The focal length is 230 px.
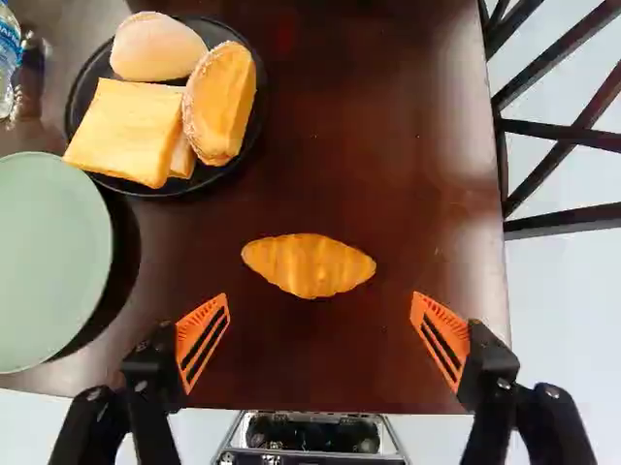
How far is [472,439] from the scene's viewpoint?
0.084 metres

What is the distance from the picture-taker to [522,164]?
1.051 m

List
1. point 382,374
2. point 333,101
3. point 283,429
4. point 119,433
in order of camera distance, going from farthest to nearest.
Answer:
1. point 283,429
2. point 333,101
3. point 382,374
4. point 119,433

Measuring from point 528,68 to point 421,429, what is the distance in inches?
46.90

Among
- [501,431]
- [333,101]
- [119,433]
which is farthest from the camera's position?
[333,101]

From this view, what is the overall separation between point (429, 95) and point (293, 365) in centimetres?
37.4

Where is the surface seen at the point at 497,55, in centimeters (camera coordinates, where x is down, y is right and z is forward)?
(-94.7, 89.2, 112.5)

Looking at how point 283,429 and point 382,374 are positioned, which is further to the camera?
point 283,429

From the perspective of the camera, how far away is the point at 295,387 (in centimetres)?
25.3

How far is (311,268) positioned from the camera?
22.7 centimetres

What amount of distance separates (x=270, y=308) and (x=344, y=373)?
10.8 cm

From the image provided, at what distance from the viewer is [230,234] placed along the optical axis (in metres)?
0.276

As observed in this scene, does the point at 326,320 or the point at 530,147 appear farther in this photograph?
the point at 530,147

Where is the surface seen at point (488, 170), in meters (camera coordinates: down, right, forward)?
(-0.092, 0.210, 0.286)

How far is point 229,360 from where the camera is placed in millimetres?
257

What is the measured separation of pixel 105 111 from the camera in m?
0.252

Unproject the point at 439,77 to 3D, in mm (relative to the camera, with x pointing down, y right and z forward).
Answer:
(-221, 159, 304)

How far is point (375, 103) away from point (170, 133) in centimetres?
24.9

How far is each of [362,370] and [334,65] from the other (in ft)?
1.259

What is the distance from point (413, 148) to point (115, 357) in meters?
0.426

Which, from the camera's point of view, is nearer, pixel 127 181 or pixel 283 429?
pixel 127 181

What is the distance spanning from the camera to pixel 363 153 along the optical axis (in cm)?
29.1

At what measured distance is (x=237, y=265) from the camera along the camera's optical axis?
271 mm
